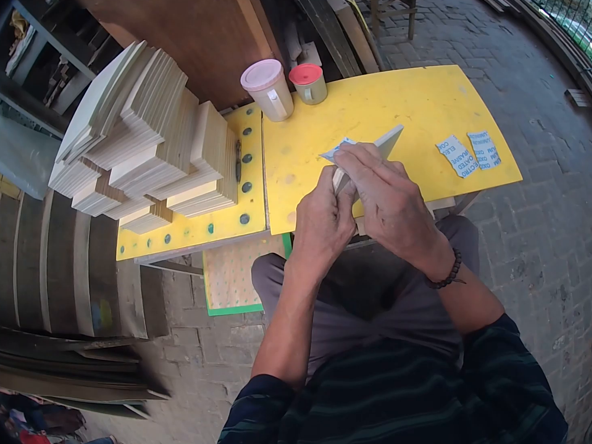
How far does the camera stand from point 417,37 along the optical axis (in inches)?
47.50

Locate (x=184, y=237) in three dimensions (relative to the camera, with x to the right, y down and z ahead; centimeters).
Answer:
(-29.6, 4.1, 60.6)

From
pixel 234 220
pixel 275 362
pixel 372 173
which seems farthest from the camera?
pixel 234 220

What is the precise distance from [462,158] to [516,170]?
14.5cm

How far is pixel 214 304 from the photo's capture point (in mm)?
911

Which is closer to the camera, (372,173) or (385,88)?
(372,173)

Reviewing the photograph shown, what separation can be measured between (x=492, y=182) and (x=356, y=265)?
69.7 centimetres

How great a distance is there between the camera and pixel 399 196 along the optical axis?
0.731 ft

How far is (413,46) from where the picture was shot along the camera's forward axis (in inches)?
46.87

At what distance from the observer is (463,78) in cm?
49.2

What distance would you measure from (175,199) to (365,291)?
78.1cm

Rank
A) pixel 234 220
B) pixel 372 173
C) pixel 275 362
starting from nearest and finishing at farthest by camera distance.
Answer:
pixel 372 173
pixel 275 362
pixel 234 220

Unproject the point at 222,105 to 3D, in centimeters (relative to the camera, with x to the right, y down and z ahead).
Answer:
(-21.3, -32.1, 62.1)

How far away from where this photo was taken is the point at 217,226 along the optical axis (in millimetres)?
585

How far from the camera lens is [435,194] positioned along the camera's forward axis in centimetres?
44.8

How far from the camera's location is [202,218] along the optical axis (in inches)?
23.84

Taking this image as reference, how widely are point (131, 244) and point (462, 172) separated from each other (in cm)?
92.4

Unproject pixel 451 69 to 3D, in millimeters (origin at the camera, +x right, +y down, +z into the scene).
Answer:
(435, -447, 512)

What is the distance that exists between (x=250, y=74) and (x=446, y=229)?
0.587 meters

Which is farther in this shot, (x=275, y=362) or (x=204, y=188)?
(x=204, y=188)

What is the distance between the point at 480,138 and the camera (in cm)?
43.7

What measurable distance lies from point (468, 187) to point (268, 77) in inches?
19.35

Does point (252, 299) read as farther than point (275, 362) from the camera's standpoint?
Yes
